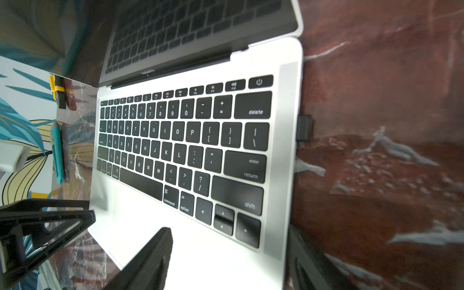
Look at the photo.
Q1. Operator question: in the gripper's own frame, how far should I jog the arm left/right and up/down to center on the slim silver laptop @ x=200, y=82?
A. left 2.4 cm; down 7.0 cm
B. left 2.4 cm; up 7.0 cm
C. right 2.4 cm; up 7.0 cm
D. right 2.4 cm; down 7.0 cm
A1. B

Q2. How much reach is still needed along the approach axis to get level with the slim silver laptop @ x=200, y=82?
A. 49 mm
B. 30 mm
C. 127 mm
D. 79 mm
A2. D

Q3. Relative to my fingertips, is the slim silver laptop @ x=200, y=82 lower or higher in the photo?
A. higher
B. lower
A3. A

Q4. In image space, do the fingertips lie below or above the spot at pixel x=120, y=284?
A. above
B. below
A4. A

